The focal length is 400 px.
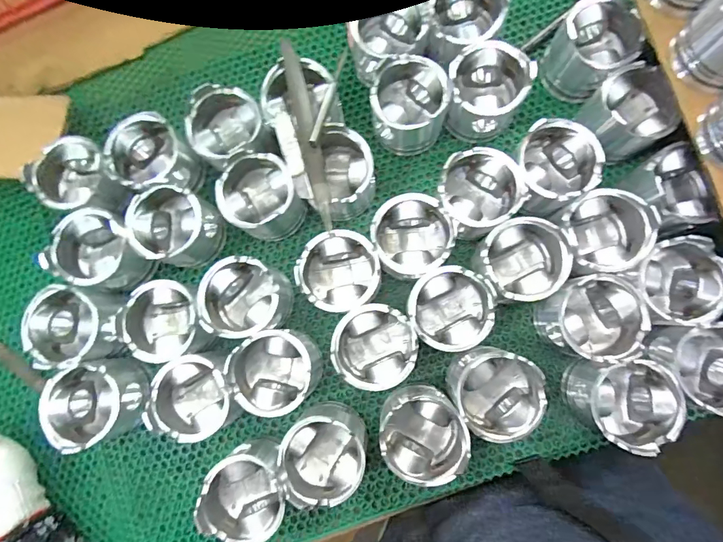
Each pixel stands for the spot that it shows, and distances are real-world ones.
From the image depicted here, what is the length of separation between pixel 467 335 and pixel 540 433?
0.554 feet

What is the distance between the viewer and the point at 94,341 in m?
0.45

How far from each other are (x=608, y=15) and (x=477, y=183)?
0.24 metres

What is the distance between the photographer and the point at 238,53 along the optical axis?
557 mm

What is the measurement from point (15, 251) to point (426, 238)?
0.56 meters

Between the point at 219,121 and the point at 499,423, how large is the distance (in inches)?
19.65

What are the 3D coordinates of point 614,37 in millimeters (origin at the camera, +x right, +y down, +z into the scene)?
(312, -289, 489)

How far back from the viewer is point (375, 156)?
53.3 cm

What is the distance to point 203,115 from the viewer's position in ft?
1.65

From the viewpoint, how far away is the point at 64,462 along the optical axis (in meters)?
0.50

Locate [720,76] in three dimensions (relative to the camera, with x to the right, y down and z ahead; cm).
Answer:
(35.7, -19.4, 39.4)

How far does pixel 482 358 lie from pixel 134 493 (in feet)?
1.49

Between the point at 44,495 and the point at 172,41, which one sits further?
the point at 172,41

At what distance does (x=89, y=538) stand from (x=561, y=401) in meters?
0.60

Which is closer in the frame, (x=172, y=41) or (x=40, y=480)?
(x=40, y=480)

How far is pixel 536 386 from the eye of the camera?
42.2 cm

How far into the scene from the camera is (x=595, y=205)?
1.469 ft

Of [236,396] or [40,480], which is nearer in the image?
[236,396]

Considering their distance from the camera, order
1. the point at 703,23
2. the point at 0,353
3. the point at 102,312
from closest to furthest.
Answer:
the point at 703,23 < the point at 102,312 < the point at 0,353

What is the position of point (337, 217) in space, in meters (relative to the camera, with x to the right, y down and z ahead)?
(-0.031, -0.070, 0.513)

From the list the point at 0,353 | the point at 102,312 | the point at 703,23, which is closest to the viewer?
the point at 703,23

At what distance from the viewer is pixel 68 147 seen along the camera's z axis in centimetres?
49.4

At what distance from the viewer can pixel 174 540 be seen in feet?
1.59
